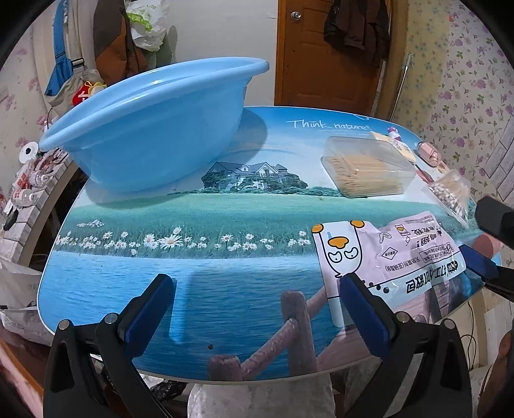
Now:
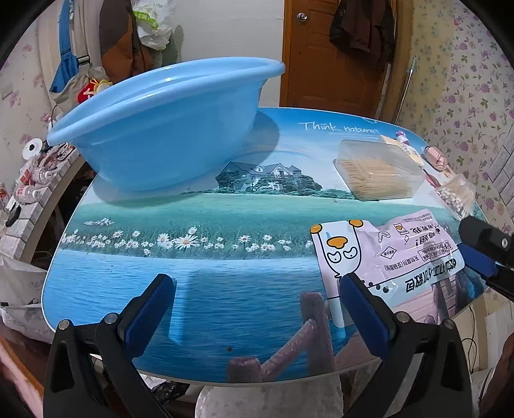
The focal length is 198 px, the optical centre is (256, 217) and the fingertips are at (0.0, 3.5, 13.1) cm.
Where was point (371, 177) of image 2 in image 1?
[358, 173]
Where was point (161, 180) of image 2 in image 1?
[147, 181]
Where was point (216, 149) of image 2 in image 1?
[200, 149]
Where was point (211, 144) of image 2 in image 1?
[194, 145]
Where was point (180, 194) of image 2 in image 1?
[167, 195]
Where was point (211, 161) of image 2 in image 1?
[196, 161]
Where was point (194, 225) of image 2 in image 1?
[179, 225]
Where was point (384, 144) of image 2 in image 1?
[374, 140]
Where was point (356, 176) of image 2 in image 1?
[343, 172]
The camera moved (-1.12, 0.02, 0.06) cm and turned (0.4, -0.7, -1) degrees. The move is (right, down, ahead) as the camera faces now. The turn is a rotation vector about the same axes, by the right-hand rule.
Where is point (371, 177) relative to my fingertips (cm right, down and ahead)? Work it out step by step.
Same point in image 1: (358, 173)
Lens distortion: too large to triangulate
Estimated depth ≈ 16.7 cm
Right of the camera ≈ 11.3 cm
Down from the camera ≈ -4.0 cm
Offset = (right, down, depth) - fingertips = (11.3, -4.0, 16.7) - (0.0, 3.5, 13.1) = (11.3, -7.5, 3.6) cm
If I closed now, would that point be between the fingertips? no
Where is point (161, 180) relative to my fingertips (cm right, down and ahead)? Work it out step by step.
Same point in image 1: (147, 181)
Lens distortion: too large to triangulate
Estimated depth ≈ 15.5 cm
Right of the camera ≈ -8.2 cm
Down from the camera ≈ -3.3 cm
Offset = (right, down, depth) - fingertips = (-8.2, -3.3, 15.5) - (0.0, 3.5, 13.1) = (-8.2, -6.8, 2.4) cm
If I closed now, would that point be between the fingertips? no
